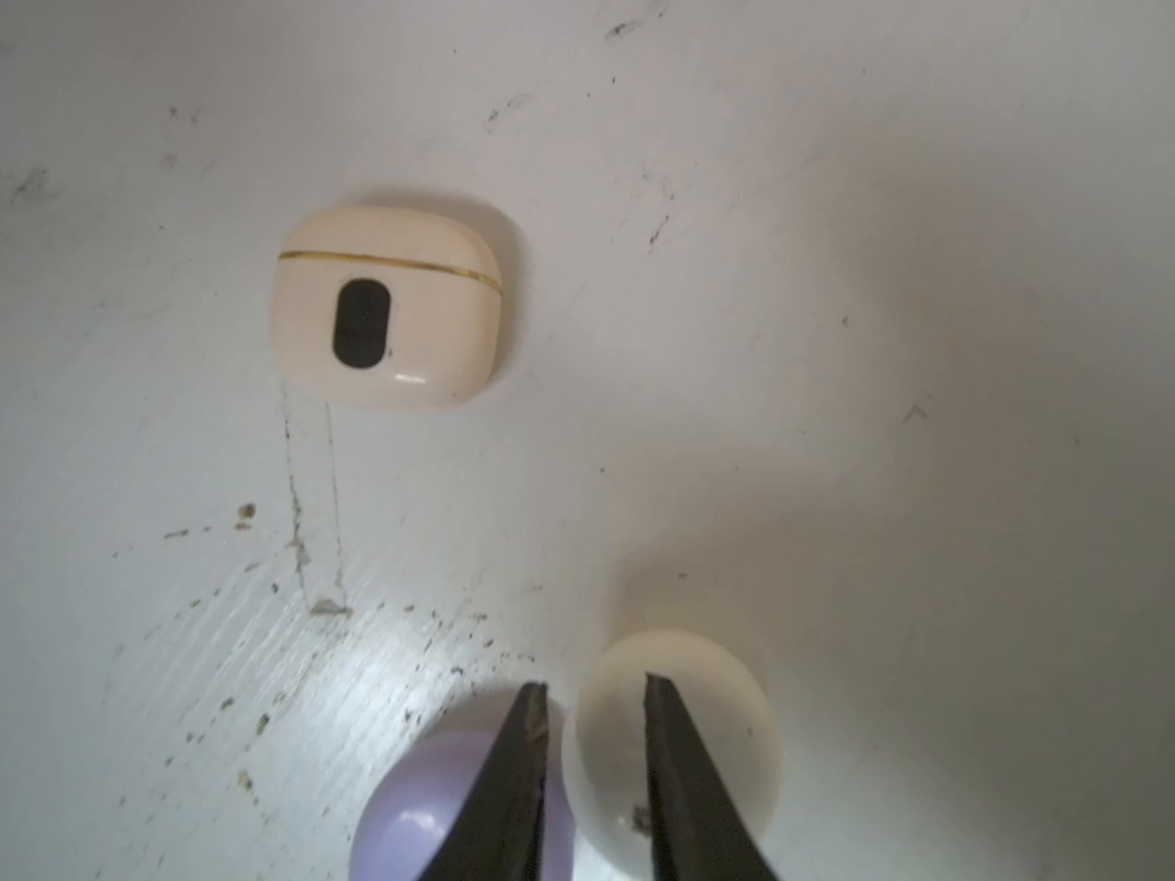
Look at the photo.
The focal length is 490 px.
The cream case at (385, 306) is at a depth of 11.3 cm.
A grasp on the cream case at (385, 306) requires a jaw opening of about 5.2 cm.
